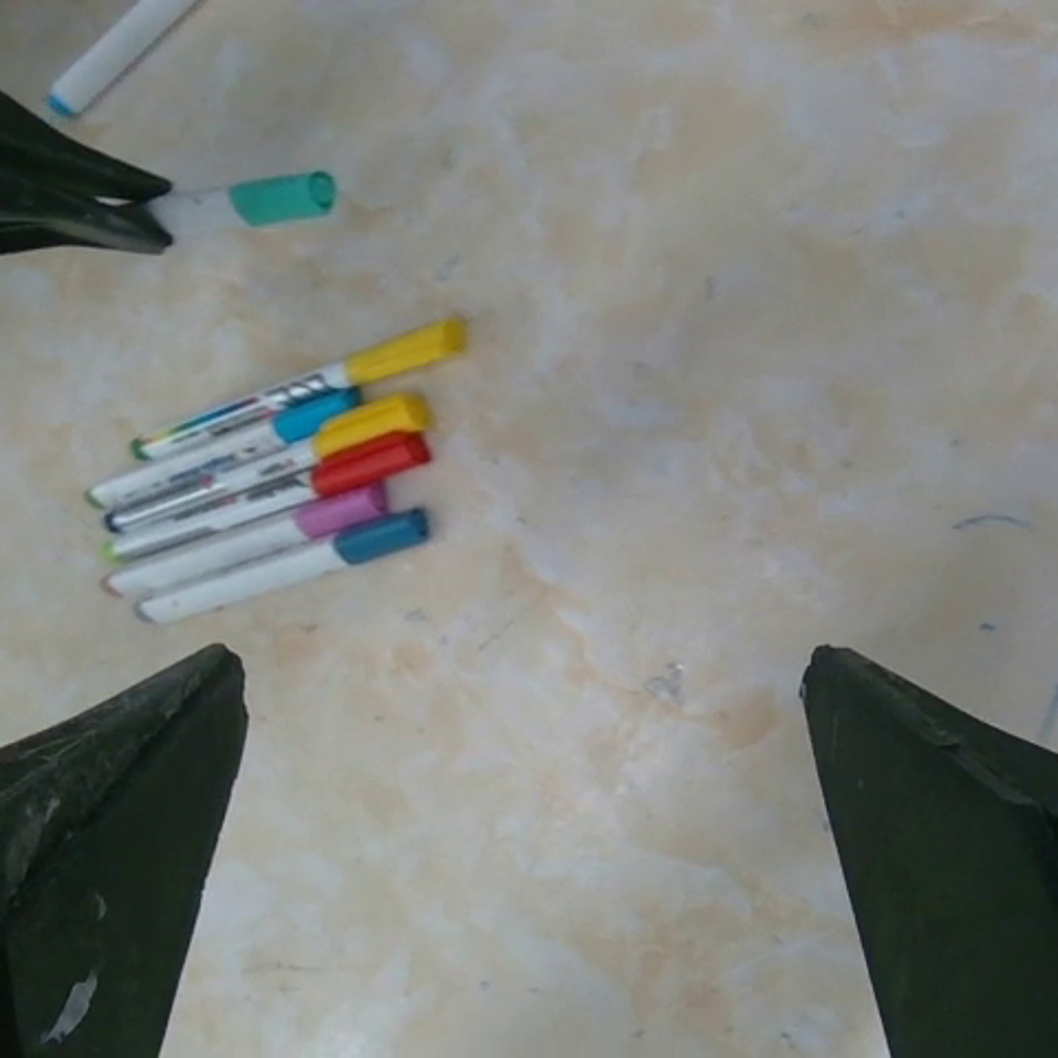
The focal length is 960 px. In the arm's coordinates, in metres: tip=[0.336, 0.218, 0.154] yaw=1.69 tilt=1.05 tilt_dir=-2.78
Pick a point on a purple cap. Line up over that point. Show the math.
Purple cap: pixel (327, 516)
Spot straight below the gripper: (723, 663)
Gap right in the image ≈ -0.130 m
Gap up in the image ≈ 0.049 m
Image right, in the arm's axes = (cos(yaw), sin(yaw)) = (cos(1.69), sin(1.69)) = (-0.119, 0.993)
Image up, in the arm's axes = (-sin(yaw), cos(yaw)) = (-0.993, -0.119)
Move = gap right × image right + gap up × image up = -0.130 × (-0.119, 0.993) + 0.049 × (-0.993, -0.119) = (-0.033, -0.135) m
Target = tip + move = (0.336, 0.218) + (-0.033, -0.135) = (0.303, 0.083) m
Distance to move = √((-0.033)² + (-0.135)²) = 0.139 m
Lined up before the move (within 0.02 m)? 0.139 ≥ 0.02, so no
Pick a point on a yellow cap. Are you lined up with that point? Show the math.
Yellow cap: pixel (430, 342)
Spot straight below the gripper: (723, 663)
Gap right in the image ≈ -0.089 m
Gap up in the image ≈ 0.102 m
Image right, in the arm's axes = (cos(yaw), sin(yaw)) = (cos(1.69), sin(1.69)) = (-0.119, 0.993)
Image up, in the arm's axes = (-sin(yaw), cos(yaw)) = (-0.993, -0.119)
Move = gap right × image right + gap up × image up = -0.089 × (-0.119, 0.993) + 0.102 × (-0.993, -0.119) = (-0.091, -0.101) m
Target = tip + move = (0.336, 0.218) + (-0.091, -0.101) = (0.245, 0.117) m
Distance to move = √((-0.091)² + (-0.101)²) = 0.136 m
Lined up (within 0.02 m)? 0.136 ≥ 0.02, so no
